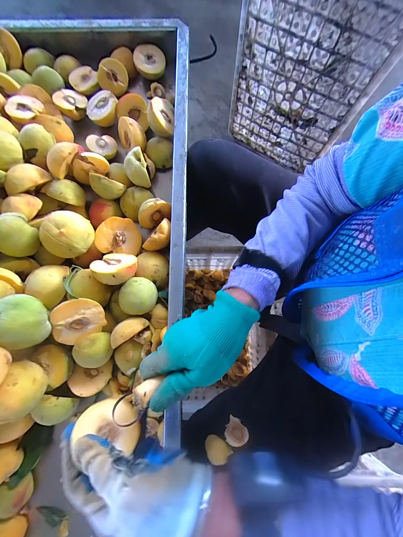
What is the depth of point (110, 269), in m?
0.31
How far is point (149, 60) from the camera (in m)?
0.41
